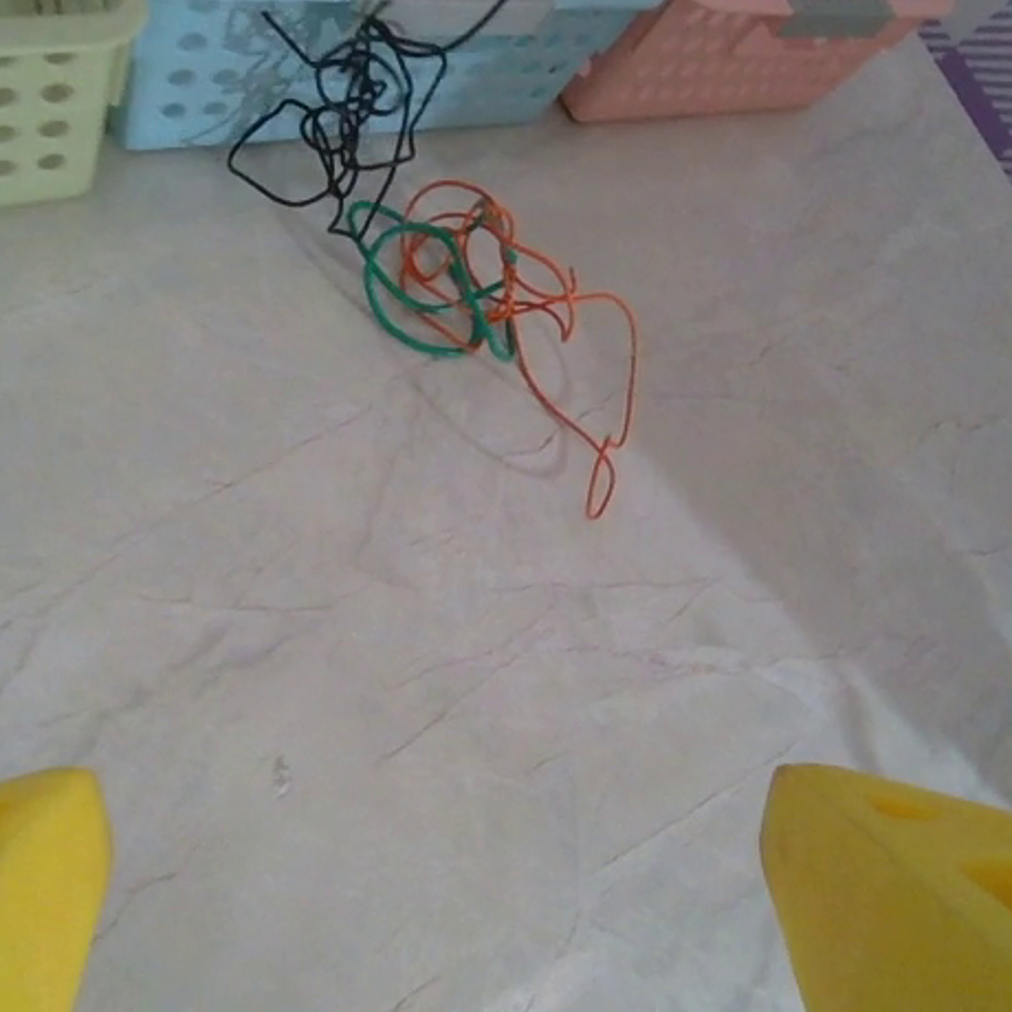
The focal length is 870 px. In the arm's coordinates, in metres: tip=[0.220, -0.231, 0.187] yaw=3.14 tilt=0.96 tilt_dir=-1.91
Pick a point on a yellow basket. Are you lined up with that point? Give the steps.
Yellow basket: pixel (7, 45)
Going straight down, the gripper lands at: (169, 857)
Error right in the picture: about -0.072 m
Error up in the picture: about 0.174 m
Picture right, in the arm's axes = (cos(yaw), sin(yaw)) = (cos(3.14), sin(3.14)) = (-1.000, 0.002)
Picture up, in the arm's axes = (-sin(yaw), cos(yaw)) = (-0.002, -1.000)
Move = error right * picture right + error up * picture up = -0.072 * (-1.000, 0.002) + 0.174 * (-0.002, -1.000) = (0.072, -0.174) m
New position = tip + move = (0.220, -0.231) + (0.072, -0.174) = (0.292, -0.405) m
Distance to move = sqrt(0.072^2 + (-0.174)^2) = 0.188 m
Lined up (within 0.02 m)? 0.188 >= 0.02, so no
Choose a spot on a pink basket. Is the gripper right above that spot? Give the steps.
Pink basket: pixel (755, 31)
Going straight down, the gripper lands at: (169, 857)
Error right in the picture: about 0.197 m
Error up in the picture: about 0.326 m
Picture right, in the arm's axes = (cos(yaw), sin(yaw)) = (cos(3.14), sin(3.14)) = (-1.000, 0.002)
Picture up, in the arm's axes = (-sin(yaw), cos(yaw)) = (-0.002, -1.000)
Move = error right * picture right + error up * picture up = 0.197 * (-1.000, 0.002) + 0.326 * (-0.002, -1.000) = (-0.198, -0.326) m
New position = tip + move = (0.220, -0.231) + (-0.198, -0.326) = (0.022, -0.557) m
Distance to move = sqrt((-0.198)^2 + (-0.326)^2) = 0.381 m
Lined up (within 0.02 m)? 0.381 >= 0.02, so no
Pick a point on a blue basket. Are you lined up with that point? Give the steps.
Blue basket: pixel (212, 67)
Going straight down, the gripper lands at: (169, 857)
Error right in the picture: about -0.021 m (as if seen from straight overhead; perspective puts the point's pixel right of the landing spot)
Error up in the picture: about 0.228 m
Picture right, in the arm's axes = (cos(yaw), sin(yaw)) = (cos(3.14), sin(3.14)) = (-1.000, 0.002)
Picture up, in the arm's axes = (-sin(yaw), cos(yaw)) = (-0.002, -1.000)
Move = error right * picture right + error up * picture up = -0.021 * (-1.000, 0.002) + 0.228 * (-0.002, -1.000) = (0.021, -0.228) m
New position = tip + move = (0.220, -0.231) + (0.021, -0.228) = (0.241, -0.459) m
Distance to move = sqrt(0.021^2 + (-0.228)^2) = 0.229 m
Lined up (within 0.02 m)? 0.229 >= 0.02, so no
